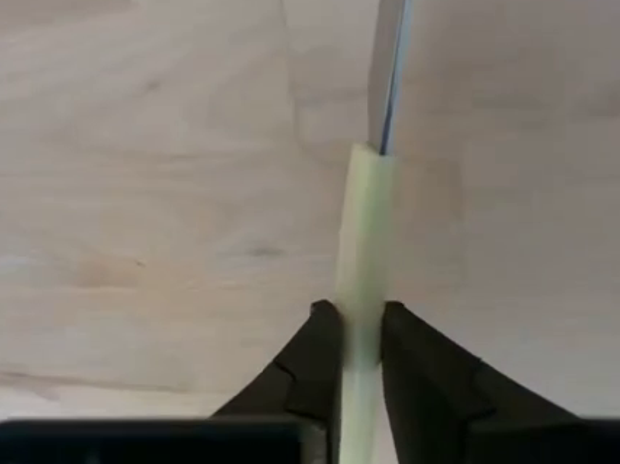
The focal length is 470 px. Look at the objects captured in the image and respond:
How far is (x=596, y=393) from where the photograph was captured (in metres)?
0.143

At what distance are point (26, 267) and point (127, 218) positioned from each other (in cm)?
6.1

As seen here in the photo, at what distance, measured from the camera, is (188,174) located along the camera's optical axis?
0.157 meters

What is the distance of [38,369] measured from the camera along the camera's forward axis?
8.64 inches

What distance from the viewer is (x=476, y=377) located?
6.8 cm

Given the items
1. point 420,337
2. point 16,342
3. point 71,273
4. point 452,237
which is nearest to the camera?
point 420,337

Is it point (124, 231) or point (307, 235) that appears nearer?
point (307, 235)

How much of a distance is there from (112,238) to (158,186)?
32mm

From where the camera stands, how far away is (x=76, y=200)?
176mm

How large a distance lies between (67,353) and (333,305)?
0.159 metres

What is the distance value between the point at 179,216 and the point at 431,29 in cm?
10.0

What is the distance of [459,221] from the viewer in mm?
136

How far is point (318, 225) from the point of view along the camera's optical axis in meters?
0.150

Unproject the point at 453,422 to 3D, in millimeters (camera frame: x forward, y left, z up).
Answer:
(59, -18, -24)

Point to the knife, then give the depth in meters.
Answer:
(363, 226), 0.113 meters

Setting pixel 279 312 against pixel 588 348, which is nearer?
pixel 588 348

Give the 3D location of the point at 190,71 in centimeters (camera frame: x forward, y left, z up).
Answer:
(14.4, 3.6, 4.9)

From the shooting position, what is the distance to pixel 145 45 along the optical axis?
14.5 cm
